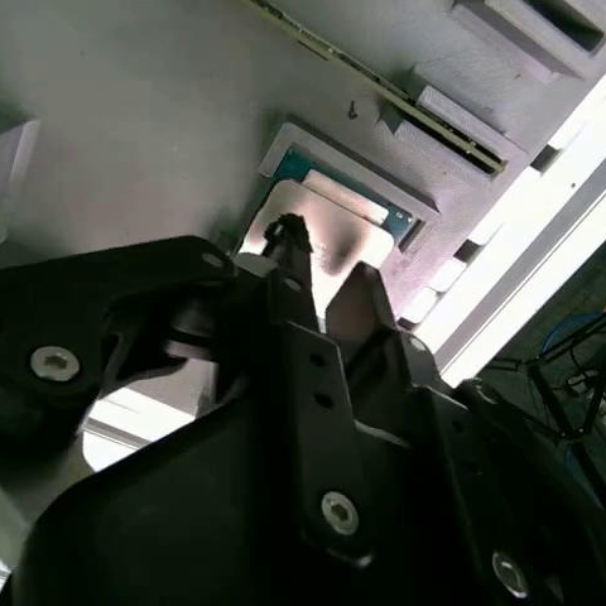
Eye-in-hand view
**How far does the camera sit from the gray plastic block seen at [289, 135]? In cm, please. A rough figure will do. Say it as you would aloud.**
Fifteen centimetres.

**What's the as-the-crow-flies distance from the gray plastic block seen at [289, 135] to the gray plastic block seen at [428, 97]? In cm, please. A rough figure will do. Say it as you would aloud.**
Four centimetres.

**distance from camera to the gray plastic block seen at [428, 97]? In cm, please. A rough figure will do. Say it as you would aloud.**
Thirteen centimetres.

